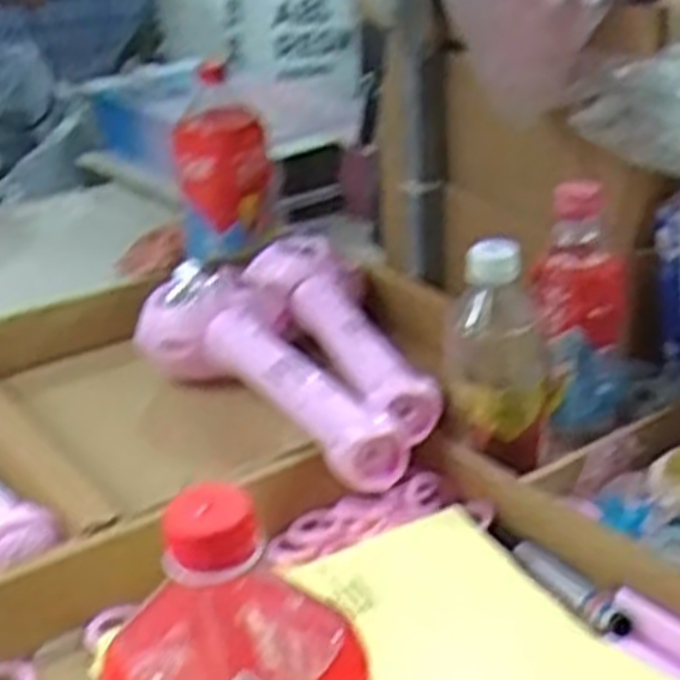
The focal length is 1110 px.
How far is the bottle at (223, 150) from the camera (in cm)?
111.4
